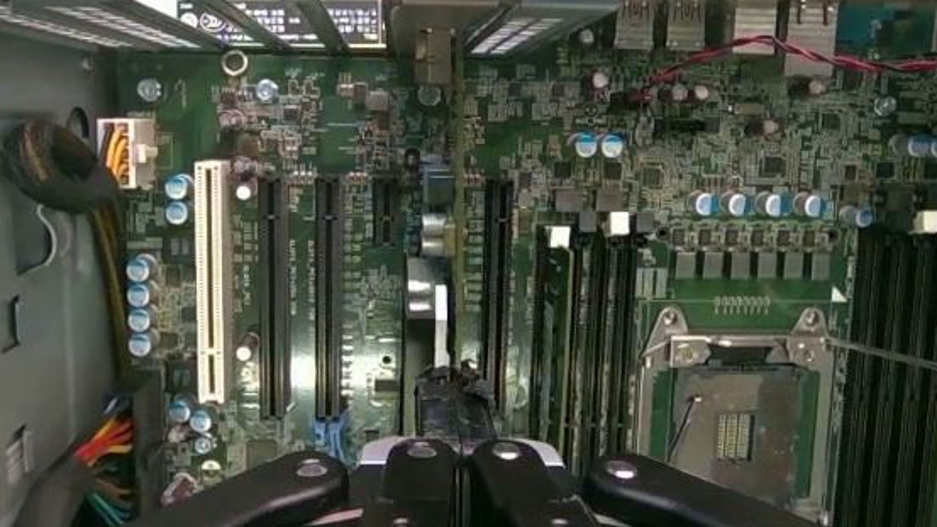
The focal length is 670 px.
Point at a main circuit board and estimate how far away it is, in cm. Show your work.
Position in the image: (648, 261)
Opposite edges: (128, 244), (862, 285)
Size in the image = sqrt((862 - 128)^2 + (285 - 244)^2) = 735 px
Real size ≈ 27.7 cm
Depth = focal length * real size / size in the image = 670 * 27.7 / 735 = 25.3 cm
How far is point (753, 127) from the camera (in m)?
0.244
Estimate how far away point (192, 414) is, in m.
0.245
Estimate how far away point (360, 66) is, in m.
0.239
